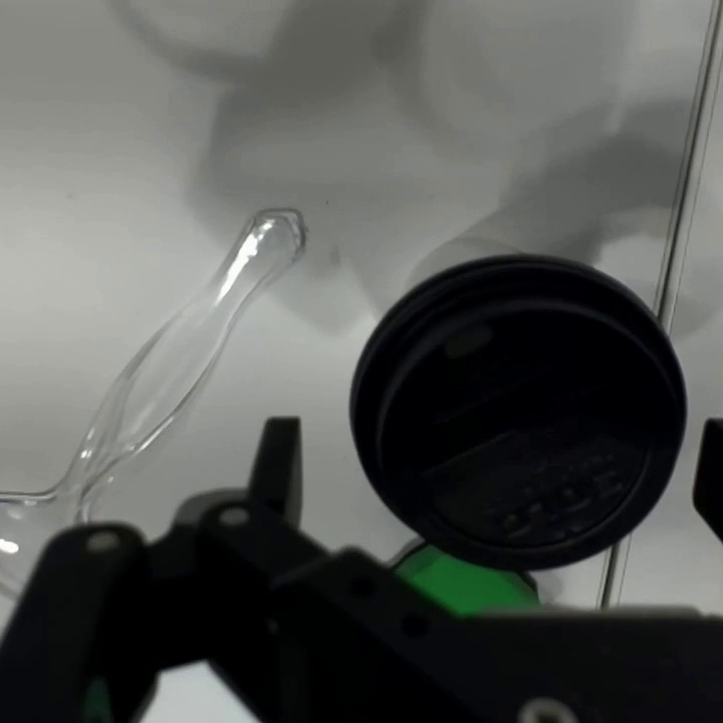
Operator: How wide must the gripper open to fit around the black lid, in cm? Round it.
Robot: 7
